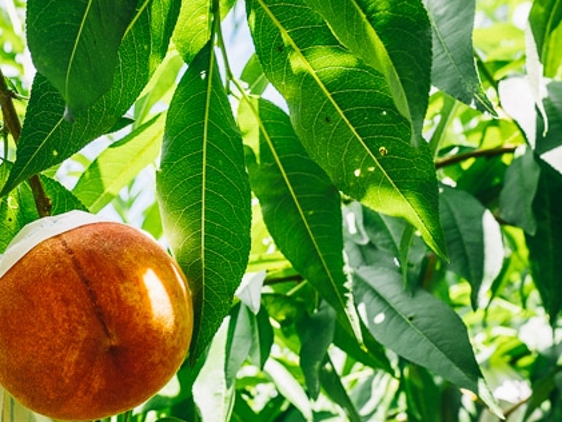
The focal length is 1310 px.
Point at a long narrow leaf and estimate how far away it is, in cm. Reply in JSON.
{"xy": [206, 195], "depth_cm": 50.4}
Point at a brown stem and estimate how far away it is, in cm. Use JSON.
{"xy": [474, 155], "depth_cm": 74.7}
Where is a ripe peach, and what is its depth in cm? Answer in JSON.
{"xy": [87, 323], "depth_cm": 48.0}
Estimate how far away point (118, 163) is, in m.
0.602
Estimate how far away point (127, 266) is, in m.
0.485
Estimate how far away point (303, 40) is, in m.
0.494
